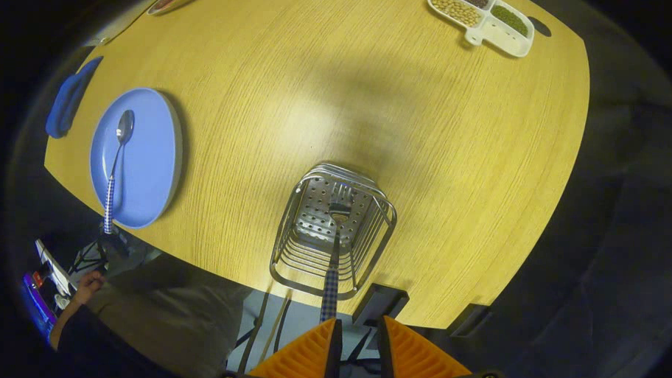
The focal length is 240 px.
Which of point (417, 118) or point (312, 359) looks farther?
point (417, 118)

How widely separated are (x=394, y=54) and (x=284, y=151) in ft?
0.580

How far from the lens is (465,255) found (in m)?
0.284

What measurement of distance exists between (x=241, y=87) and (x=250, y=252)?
23.3 centimetres

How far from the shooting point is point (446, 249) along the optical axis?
11.12 inches

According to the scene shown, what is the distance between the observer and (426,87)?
0.775 feet

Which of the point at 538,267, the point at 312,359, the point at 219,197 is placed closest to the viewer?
the point at 312,359

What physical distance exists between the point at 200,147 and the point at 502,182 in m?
0.378

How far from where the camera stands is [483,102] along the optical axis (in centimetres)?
23.5

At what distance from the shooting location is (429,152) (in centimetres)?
25.4

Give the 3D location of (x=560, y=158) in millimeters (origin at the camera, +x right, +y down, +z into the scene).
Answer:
(327, -73, 242)

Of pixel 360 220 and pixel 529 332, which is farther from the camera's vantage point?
pixel 529 332

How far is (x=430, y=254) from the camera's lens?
28.4 centimetres

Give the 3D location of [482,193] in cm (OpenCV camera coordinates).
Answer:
(18.0, 0.0, 26.2)

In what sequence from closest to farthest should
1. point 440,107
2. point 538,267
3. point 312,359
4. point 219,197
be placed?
point 312,359, point 440,107, point 219,197, point 538,267

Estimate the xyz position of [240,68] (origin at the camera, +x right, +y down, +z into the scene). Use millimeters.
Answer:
(-116, -168, 238)

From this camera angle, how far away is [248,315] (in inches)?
43.57

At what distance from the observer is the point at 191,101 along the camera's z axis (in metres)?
0.247

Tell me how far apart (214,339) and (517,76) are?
712 mm

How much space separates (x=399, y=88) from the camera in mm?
238

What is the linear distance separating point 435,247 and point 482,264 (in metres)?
0.092

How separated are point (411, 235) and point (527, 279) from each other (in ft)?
1.175

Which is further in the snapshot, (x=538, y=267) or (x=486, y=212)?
(x=538, y=267)
